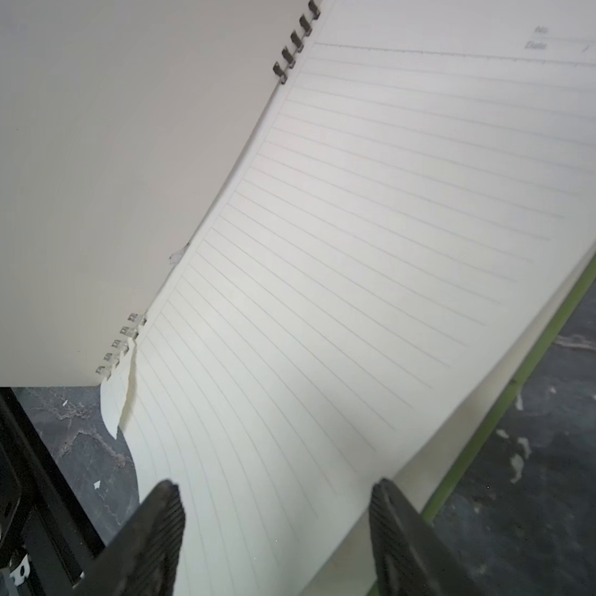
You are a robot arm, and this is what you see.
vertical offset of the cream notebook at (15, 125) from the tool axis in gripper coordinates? Up by 8.0 centimeters
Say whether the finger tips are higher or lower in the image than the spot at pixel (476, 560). Higher
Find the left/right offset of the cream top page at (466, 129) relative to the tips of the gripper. Right by 7.4 centimeters
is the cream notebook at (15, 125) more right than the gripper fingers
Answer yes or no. No
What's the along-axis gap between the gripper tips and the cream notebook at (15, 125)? 8.6 centimeters
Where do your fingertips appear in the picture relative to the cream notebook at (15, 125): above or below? Below
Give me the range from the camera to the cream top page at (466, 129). 14.3 centimeters
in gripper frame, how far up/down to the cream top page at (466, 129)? Up by 7.8 centimeters
